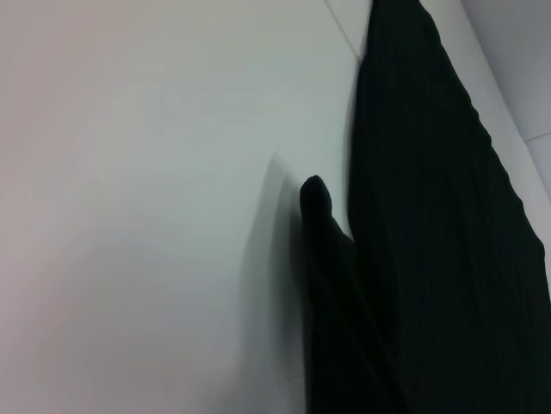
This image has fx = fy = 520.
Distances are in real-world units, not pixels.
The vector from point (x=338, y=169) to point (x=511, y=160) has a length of 63.8 cm.
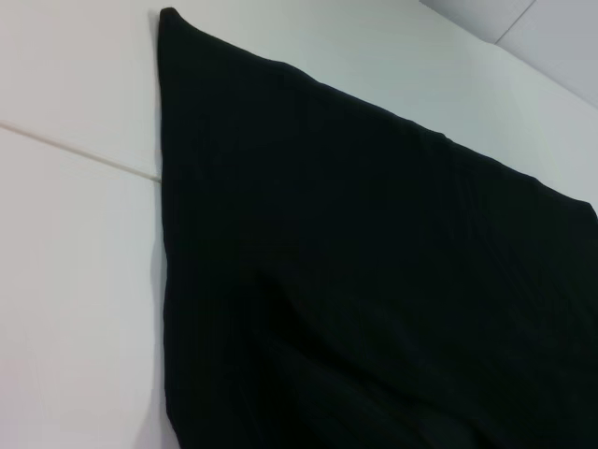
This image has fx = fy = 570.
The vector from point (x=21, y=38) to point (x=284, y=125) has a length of 17.5 cm.
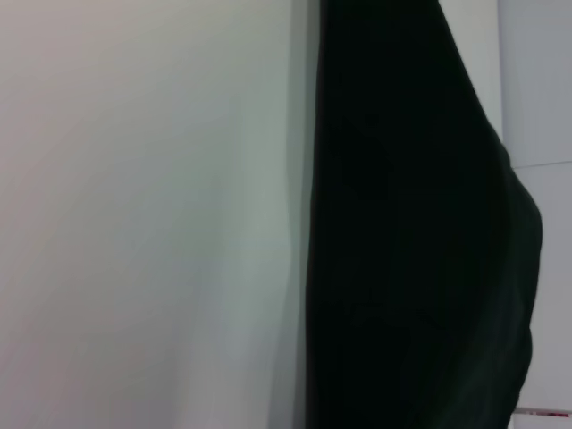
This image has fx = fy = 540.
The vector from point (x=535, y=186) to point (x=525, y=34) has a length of 30.7 cm.
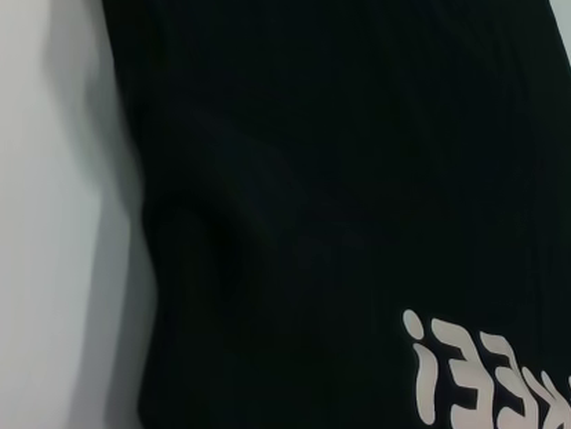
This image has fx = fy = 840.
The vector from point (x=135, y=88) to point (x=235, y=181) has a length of 4.4 cm.
